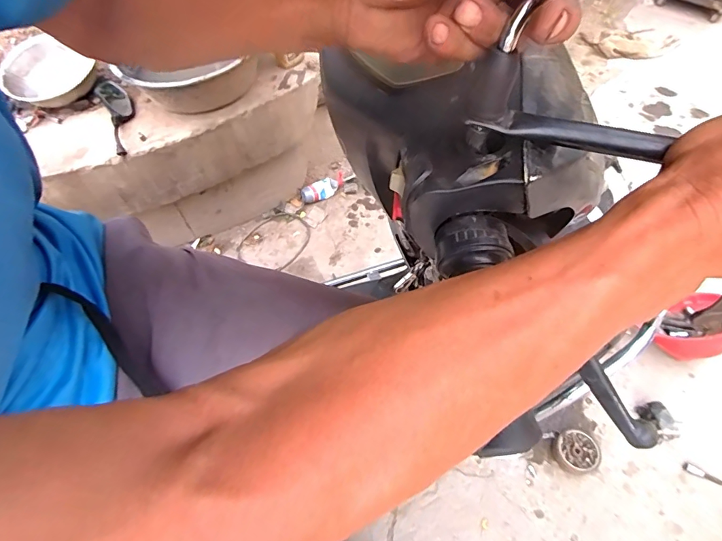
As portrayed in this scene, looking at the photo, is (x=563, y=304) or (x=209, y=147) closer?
(x=563, y=304)

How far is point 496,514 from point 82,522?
109.6 cm

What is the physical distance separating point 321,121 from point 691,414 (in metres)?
1.548

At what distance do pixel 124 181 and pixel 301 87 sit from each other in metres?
0.601

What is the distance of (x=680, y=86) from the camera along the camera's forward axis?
6.266 feet

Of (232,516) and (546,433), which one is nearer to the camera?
(232,516)

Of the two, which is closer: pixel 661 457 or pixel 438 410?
pixel 438 410

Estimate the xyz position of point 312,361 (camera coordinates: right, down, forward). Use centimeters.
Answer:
(-2.1, 4.0, 18.2)

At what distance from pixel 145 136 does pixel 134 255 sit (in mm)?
913

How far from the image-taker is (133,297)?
0.410 metres

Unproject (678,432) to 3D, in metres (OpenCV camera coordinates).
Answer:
(0.804, 0.410, 1.043)

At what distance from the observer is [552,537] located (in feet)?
3.176

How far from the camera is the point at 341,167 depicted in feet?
5.753

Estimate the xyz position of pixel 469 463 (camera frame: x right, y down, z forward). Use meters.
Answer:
(0.286, 0.510, 1.088)

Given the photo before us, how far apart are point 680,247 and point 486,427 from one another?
12.1cm

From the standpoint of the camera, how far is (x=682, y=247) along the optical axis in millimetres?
188

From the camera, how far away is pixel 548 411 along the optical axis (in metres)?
0.781

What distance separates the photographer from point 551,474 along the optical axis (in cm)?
104.6

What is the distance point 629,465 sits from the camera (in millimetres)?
1051

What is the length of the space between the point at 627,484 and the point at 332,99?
1167 mm

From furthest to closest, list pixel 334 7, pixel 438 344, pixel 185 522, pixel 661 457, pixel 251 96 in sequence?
1. pixel 251 96
2. pixel 661 457
3. pixel 334 7
4. pixel 438 344
5. pixel 185 522

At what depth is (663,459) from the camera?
3.429 ft

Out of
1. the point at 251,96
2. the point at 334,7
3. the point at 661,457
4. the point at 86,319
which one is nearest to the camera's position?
the point at 334,7
